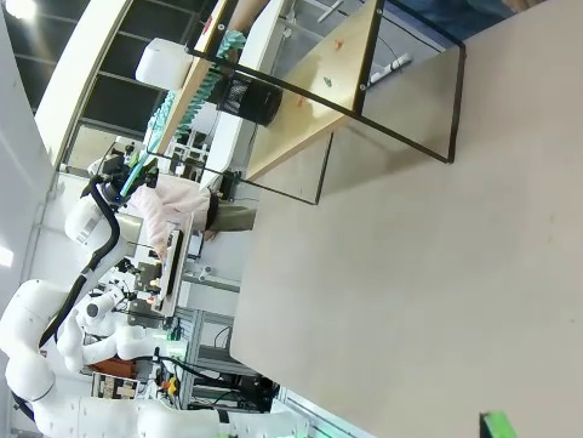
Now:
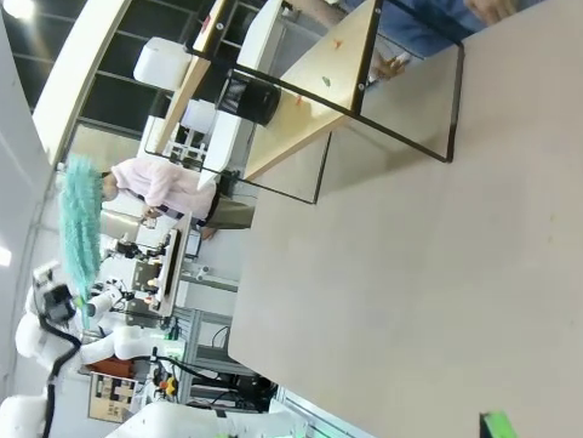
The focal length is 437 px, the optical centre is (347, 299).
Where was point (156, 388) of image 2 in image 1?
[158, 388]
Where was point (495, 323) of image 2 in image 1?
[495, 323]
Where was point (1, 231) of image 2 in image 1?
[4, 231]
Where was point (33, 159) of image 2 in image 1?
[34, 160]
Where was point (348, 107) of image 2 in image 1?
[349, 107]
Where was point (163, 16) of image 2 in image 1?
[164, 17]
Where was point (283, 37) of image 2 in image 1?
[284, 37]
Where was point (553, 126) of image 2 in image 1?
[553, 127]
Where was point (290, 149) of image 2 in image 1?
[291, 150]
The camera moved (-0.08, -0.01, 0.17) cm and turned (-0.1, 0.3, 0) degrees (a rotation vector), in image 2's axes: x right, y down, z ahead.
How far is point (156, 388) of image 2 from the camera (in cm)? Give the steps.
Match in image 1: (158, 388)
Lens distortion: too large to triangulate
Depth by eye: about 259.9 cm
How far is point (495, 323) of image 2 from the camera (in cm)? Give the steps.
Match in image 1: (495, 323)
Lens distortion: too large to triangulate
Depth by eye: about 44.4 cm
